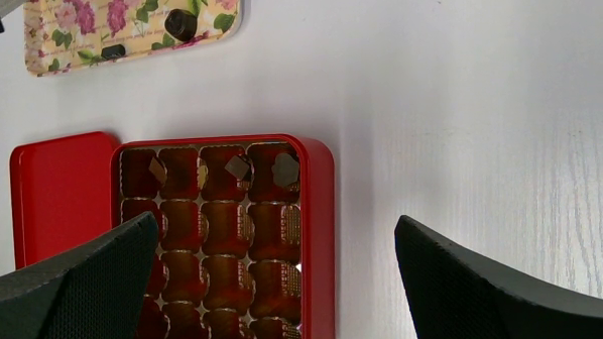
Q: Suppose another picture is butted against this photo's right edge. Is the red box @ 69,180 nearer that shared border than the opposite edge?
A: No.
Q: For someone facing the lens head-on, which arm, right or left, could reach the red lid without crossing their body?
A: Right.
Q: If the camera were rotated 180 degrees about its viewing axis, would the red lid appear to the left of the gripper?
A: No.
